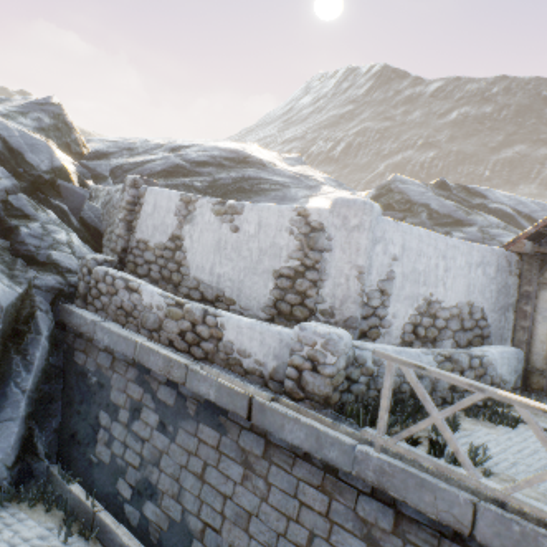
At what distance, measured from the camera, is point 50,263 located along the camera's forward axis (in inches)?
477

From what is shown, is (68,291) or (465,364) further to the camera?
(68,291)

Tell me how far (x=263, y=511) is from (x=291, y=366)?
2004 mm

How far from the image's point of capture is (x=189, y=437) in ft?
30.2

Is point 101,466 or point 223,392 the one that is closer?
point 223,392

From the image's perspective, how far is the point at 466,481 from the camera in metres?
6.58

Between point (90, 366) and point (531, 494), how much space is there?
25.9 feet

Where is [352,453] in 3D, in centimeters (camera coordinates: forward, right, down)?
(734, 92, 218)

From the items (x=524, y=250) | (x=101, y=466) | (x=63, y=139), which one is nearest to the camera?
(x=101, y=466)

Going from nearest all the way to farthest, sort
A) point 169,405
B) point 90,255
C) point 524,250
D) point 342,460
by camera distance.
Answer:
point 342,460 → point 169,405 → point 524,250 → point 90,255

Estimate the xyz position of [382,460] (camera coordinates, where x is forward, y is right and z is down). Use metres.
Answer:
(7.10, 1.24, 2.16)

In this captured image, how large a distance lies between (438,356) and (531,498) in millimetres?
3231

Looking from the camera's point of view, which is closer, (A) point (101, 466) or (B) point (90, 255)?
(A) point (101, 466)

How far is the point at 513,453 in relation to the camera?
8.46m

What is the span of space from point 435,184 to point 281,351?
26.6 m

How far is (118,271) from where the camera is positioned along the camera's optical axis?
11.6 meters

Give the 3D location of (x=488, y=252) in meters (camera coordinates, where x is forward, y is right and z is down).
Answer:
(11.61, 4.29, -0.54)

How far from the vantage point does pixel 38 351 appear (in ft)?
35.9

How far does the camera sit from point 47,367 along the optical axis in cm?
1138

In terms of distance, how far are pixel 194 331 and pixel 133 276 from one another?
98.3 inches

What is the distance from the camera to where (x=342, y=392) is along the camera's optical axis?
8.40 m

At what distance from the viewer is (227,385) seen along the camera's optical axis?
866cm

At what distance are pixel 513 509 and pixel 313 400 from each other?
2.59 m
